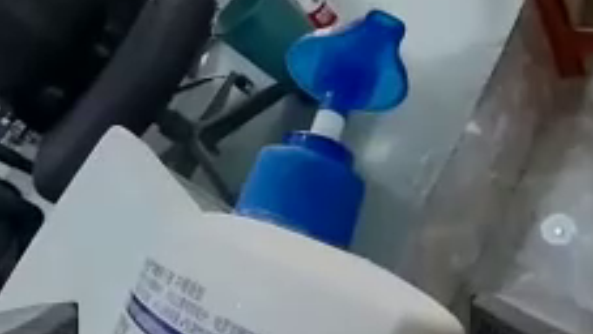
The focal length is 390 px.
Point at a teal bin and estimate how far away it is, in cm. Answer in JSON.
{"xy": [262, 19], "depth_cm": 100.6}
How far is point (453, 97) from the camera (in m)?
0.825
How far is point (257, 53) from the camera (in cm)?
106.5
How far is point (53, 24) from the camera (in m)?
0.960
